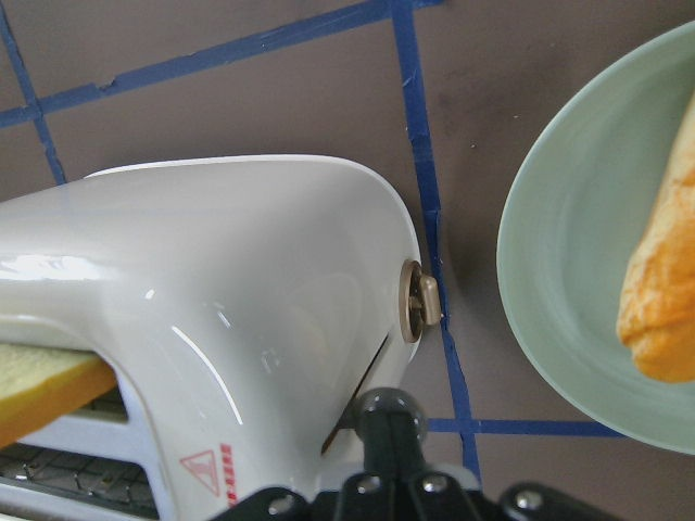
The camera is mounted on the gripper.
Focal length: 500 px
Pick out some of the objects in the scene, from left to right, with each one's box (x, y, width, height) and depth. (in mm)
- bread slice: [0, 344, 116, 103], 141 mm
- white toaster: [0, 155, 437, 366], 140 mm
- light green plate: [497, 22, 198, 432], 236 mm
- bread slice: [617, 96, 78, 286], 209 mm

